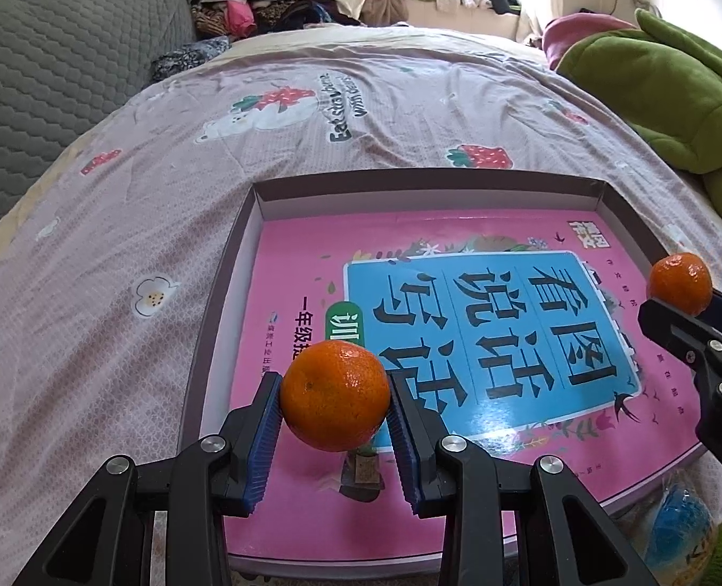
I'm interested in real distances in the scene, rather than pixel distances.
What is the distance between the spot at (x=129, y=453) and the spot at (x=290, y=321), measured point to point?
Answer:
11.5 centimetres
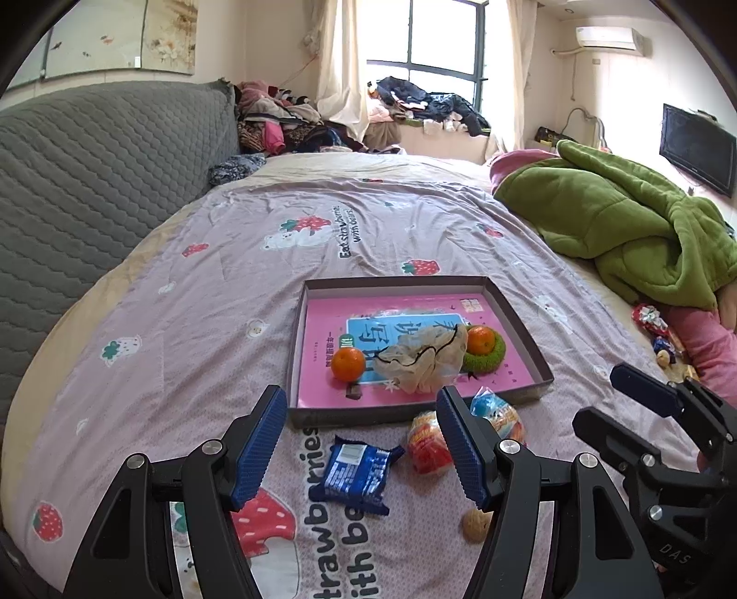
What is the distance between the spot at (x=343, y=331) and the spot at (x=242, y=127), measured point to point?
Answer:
177.1 centimetres
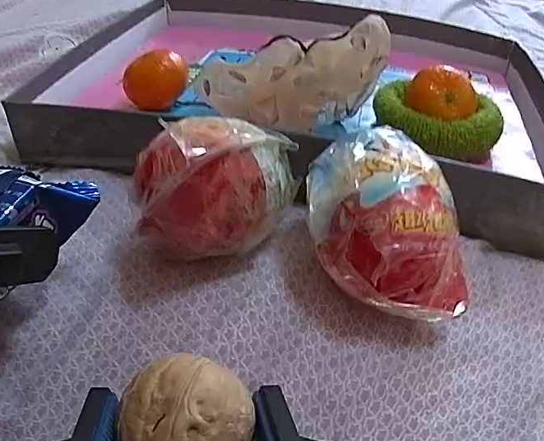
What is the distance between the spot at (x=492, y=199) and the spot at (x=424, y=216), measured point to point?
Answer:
7.2 centimetres
